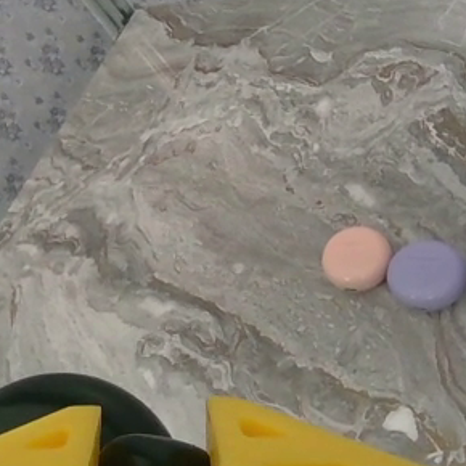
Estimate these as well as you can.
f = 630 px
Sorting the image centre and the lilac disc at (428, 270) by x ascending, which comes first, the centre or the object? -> the centre
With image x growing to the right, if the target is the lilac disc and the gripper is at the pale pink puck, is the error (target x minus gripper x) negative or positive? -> positive
